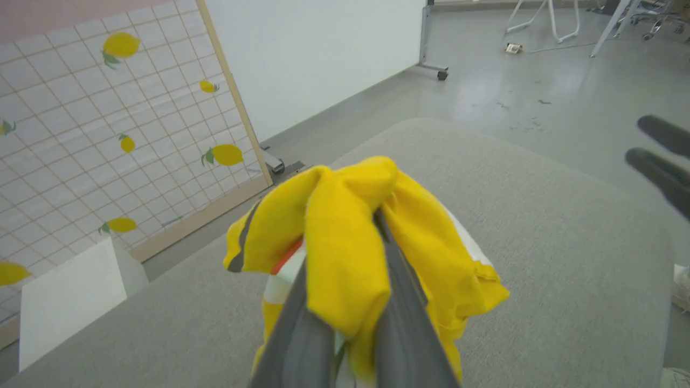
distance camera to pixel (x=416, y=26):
138 cm.
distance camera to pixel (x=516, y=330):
26 cm.
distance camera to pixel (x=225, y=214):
90 cm.
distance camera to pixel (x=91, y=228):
64 cm.
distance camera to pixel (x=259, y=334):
27 cm.
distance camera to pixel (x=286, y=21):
91 cm.
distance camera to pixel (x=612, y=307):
27 cm.
